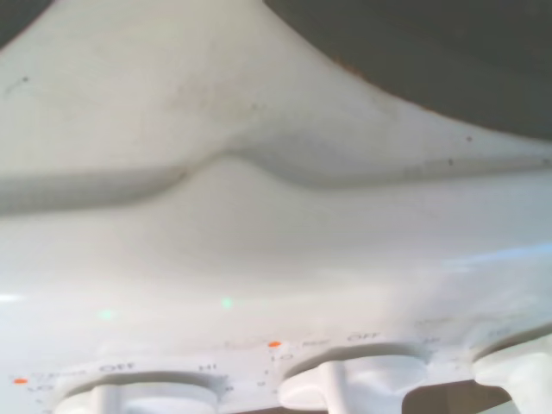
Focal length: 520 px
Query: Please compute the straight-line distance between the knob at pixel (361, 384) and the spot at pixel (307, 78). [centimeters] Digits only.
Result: 9.2
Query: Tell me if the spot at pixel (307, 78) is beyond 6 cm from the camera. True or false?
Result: True
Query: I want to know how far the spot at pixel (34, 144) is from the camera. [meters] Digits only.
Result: 0.127
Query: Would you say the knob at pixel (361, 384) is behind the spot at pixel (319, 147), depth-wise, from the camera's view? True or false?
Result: True
